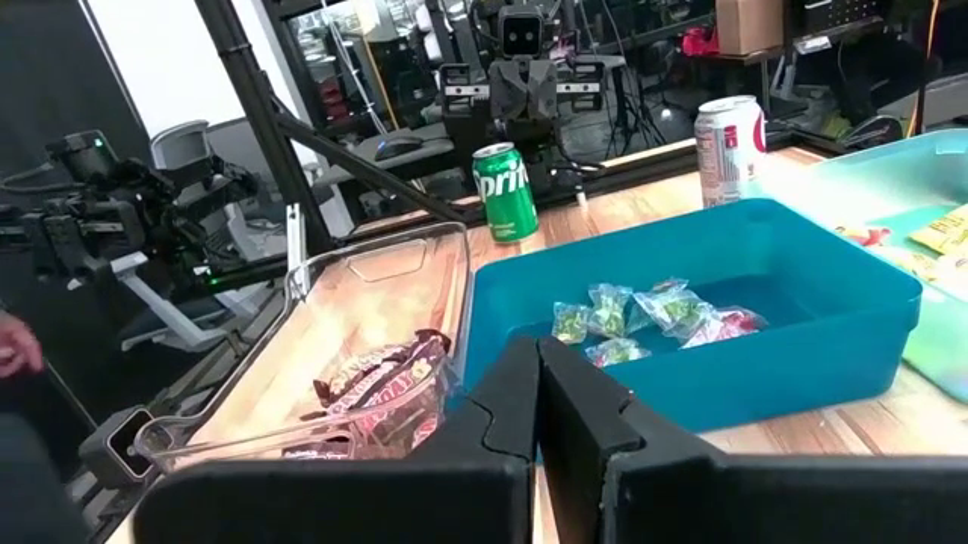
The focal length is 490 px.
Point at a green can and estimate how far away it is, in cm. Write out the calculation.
Location: (502, 183)
Opposite edges: (491, 145), (520, 239)
Size in pixels = √((520 - 491)² + (239 - 145)²) = 98 px
Actual size ≈ 12.5 cm
Depth = focal length · actual size / size in pixels = 490 · 12.5 / 98 = 62.5 cm
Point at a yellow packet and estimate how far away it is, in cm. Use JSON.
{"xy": [943, 234], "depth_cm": 37.9}
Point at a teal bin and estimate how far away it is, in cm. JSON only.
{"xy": [761, 262], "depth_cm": 42.2}
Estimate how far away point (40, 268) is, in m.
0.634
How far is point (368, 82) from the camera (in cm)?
357.6
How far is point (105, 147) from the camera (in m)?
0.702
